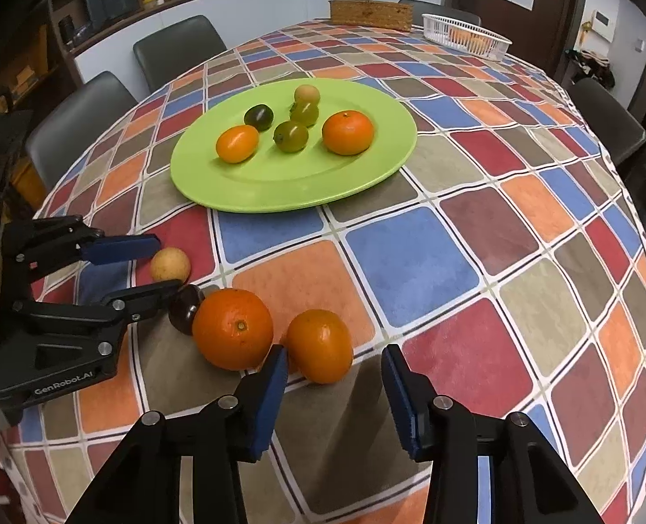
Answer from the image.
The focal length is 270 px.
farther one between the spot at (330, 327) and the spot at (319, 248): the spot at (319, 248)
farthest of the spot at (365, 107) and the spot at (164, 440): the spot at (365, 107)
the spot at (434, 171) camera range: 20.1 centimeters
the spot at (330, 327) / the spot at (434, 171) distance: 16.1 centimeters
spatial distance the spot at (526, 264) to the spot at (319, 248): 14.7 centimeters
